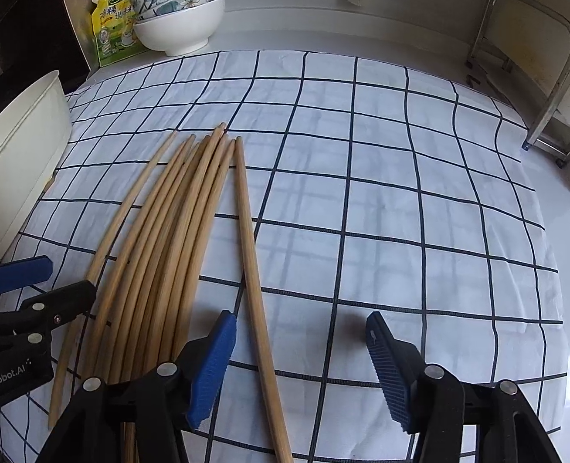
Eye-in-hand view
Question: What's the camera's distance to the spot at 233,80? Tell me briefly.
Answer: The spot at 233,80 appears at a camera distance of 22.9 centimetres.

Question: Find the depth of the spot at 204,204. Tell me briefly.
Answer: The camera sees the spot at 204,204 at a depth of 15.3 centimetres.

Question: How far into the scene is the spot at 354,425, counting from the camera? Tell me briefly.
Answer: The spot at 354,425 has a depth from the camera of 9.3 centimetres.

